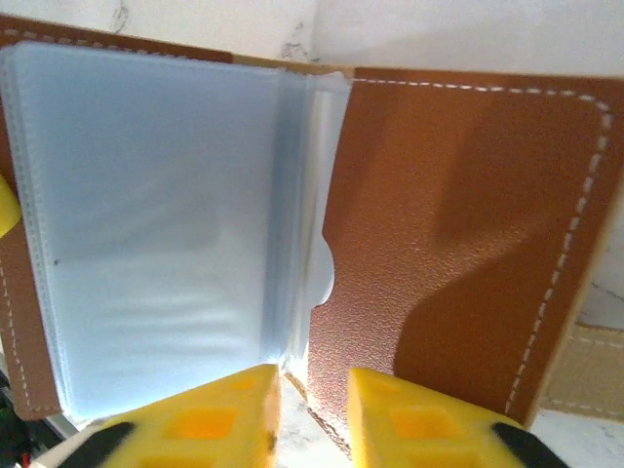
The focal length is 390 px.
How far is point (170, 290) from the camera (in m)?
0.102
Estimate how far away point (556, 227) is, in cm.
6.4
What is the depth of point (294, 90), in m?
0.096
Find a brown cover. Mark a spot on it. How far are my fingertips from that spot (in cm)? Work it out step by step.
Where the fingertips would meet: pixel (314, 385), depth: about 9.3 cm
Brown cover: pixel (473, 192), depth: about 7.1 cm
Ahead = object depth - fingertip depth = 7.1 - 9.3 = -2.2 cm
Right of the fingertips: about 2.9 cm
Down from the fingertips: about -4.4 cm
Straight-line distance = sqrt(ahead^2 + right^2 + down^2) = sqrt((-2.2)^2 + 2.9^2 + (-4.4)^2) = 5.7 cm
